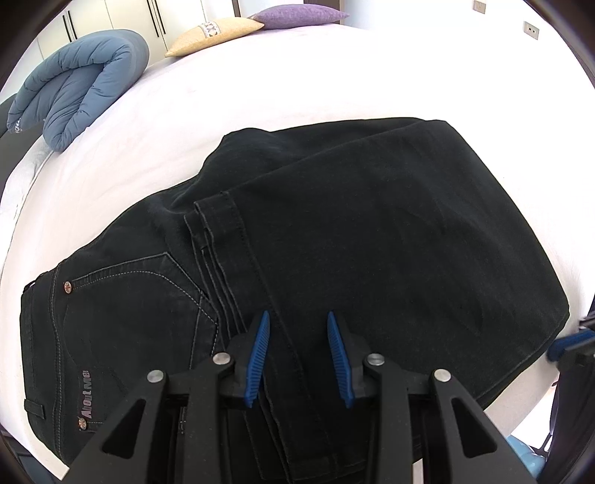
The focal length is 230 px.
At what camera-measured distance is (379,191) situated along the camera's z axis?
0.127 meters

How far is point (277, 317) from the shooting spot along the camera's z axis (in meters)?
0.104

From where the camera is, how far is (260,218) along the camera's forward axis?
0.125 m

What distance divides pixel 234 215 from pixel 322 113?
15.2 cm

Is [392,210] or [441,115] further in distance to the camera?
[441,115]

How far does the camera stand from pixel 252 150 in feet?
0.491

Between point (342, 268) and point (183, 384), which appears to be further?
point (342, 268)

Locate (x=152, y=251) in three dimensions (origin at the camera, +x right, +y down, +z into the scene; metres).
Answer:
(-0.094, -0.003, 0.129)

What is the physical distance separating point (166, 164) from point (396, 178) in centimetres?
20.7

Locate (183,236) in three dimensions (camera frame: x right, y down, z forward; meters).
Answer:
(-0.069, -0.011, 0.128)

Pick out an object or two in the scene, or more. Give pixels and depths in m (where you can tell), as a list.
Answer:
- white bed (260, 85): 0.253 m
- back pocket (141, 298): 0.113 m
- purple pillow (298, 15)
- beige pillow (216, 34)
- folded blue duvet (82, 85)

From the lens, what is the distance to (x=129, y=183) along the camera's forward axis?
0.189 metres

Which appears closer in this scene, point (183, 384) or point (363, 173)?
point (183, 384)

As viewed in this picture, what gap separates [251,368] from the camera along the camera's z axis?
0.066 meters

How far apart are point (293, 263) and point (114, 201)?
0.681ft

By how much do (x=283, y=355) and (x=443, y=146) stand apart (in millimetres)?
192

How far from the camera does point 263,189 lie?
0.132 meters

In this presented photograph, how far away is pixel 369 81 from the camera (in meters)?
0.236
